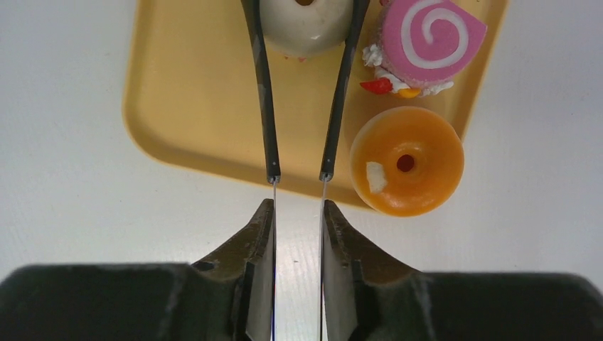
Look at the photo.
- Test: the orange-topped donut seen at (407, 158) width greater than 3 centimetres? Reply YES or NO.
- YES
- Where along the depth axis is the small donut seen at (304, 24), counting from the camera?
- 15.4 centimetres.
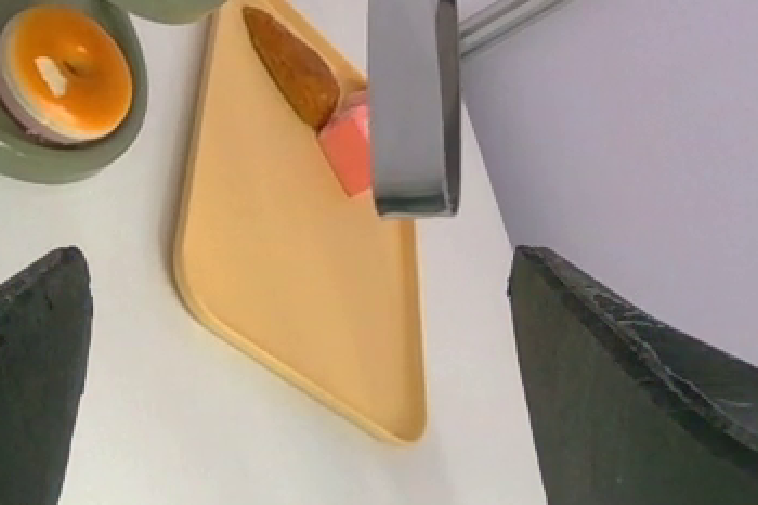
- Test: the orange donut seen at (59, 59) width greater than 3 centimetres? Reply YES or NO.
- YES
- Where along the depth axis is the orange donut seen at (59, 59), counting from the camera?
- 43.8 centimetres.
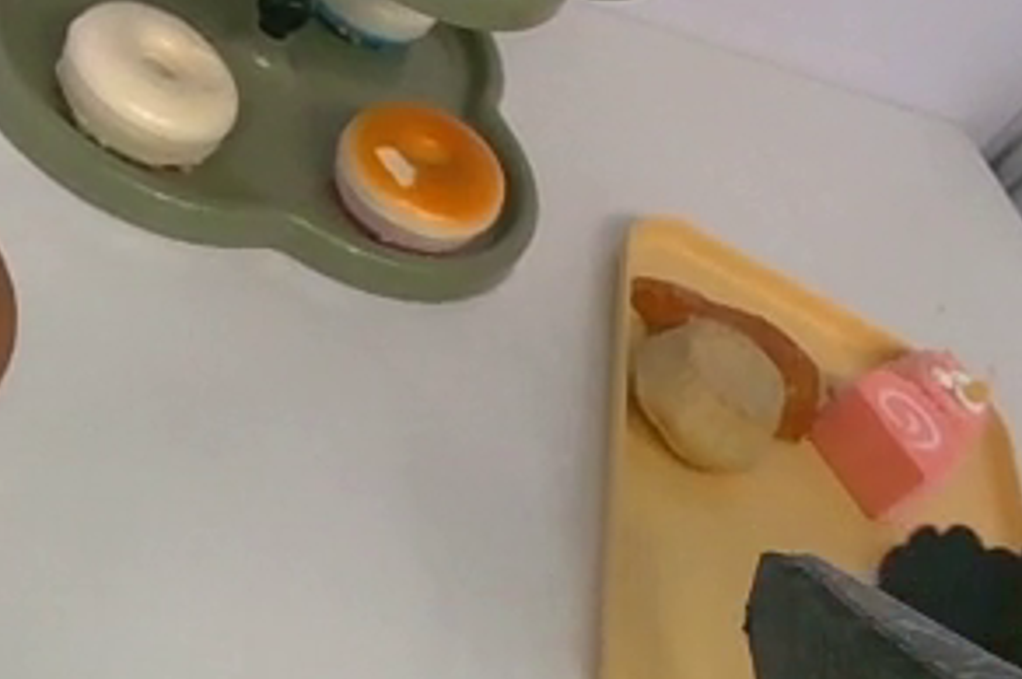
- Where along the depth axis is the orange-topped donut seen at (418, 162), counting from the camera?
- 60.5 centimetres.
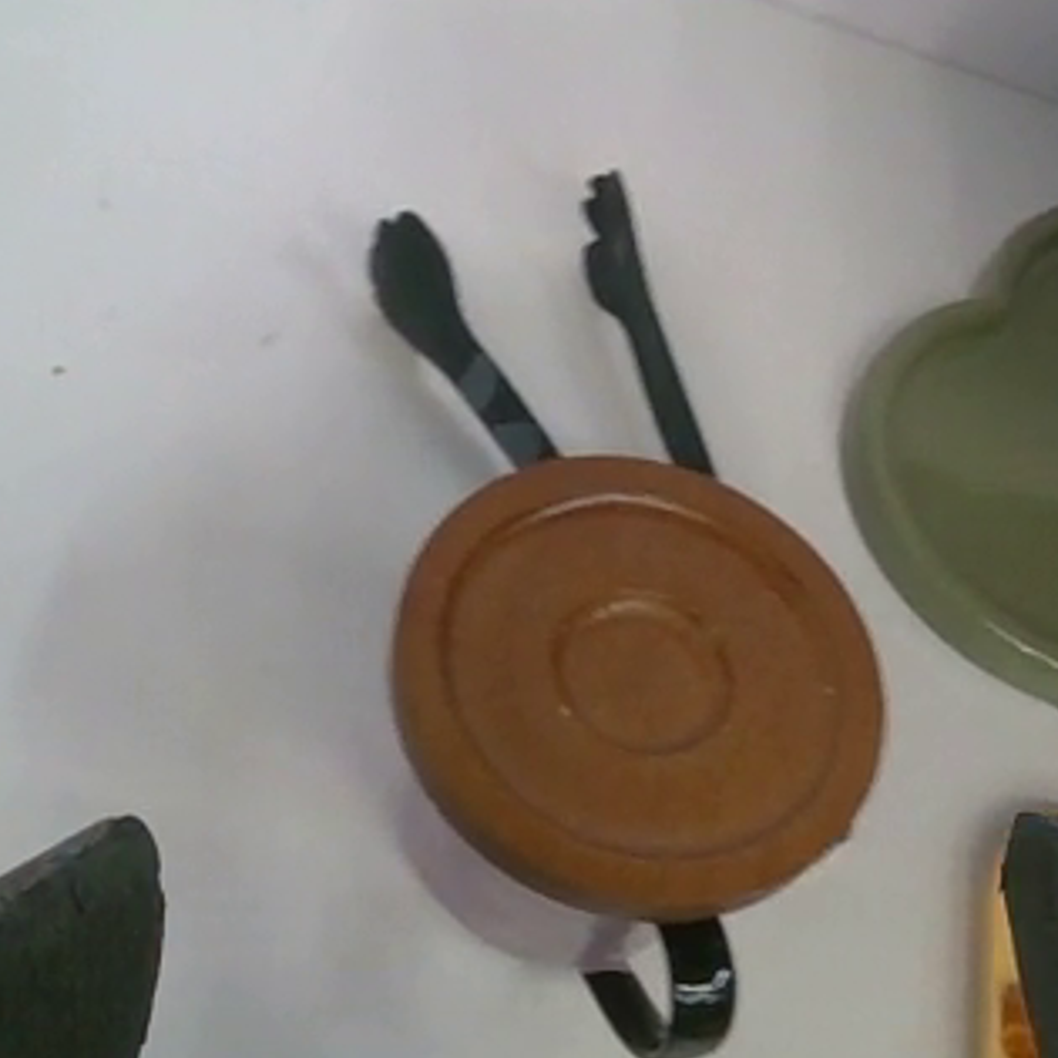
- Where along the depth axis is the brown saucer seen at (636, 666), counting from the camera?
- 31.4 centimetres.
